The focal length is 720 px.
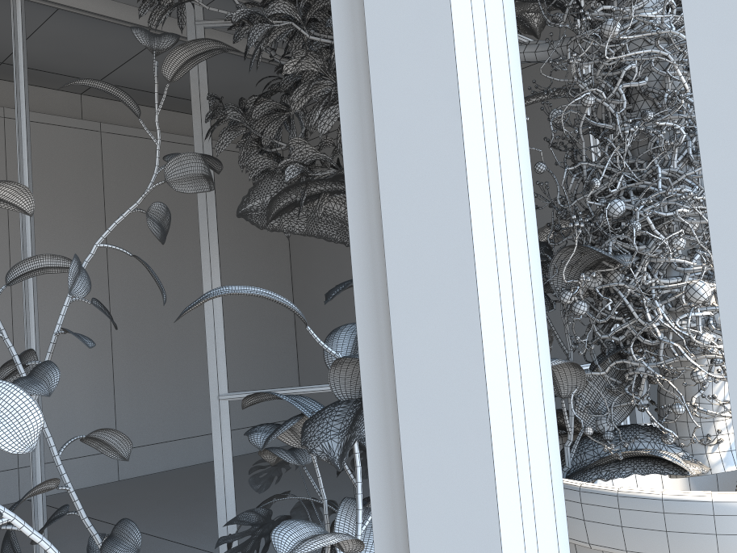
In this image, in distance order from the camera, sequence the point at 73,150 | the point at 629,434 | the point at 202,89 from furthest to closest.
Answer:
the point at 73,150
the point at 202,89
the point at 629,434

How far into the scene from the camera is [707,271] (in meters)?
1.01

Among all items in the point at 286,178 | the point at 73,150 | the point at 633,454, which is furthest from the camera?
the point at 73,150

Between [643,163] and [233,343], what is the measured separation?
316 inches

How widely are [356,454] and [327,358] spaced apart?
0.45 ft

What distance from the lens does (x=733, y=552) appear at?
2.56 ft

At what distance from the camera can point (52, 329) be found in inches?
284

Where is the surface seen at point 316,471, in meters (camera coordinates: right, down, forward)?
(-0.08, 0.29, 1.06)

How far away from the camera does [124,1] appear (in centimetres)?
614

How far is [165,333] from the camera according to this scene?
8.11 meters

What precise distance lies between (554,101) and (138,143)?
4588 millimetres

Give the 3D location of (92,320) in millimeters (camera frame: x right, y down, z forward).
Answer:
(-2910, 460, 7530)

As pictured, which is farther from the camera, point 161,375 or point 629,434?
point 161,375

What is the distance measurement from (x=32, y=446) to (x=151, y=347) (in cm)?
752

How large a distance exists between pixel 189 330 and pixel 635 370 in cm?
776

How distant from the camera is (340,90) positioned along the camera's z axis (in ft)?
0.65

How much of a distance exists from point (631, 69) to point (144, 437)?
24.9ft

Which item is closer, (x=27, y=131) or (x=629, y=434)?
(x=629, y=434)

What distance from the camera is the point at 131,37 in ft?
22.5

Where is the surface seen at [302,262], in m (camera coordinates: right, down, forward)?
(-0.86, -0.18, 9.33)

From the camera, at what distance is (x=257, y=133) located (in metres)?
1.87

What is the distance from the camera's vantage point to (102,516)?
19.4ft

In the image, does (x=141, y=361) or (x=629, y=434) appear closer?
(x=629, y=434)
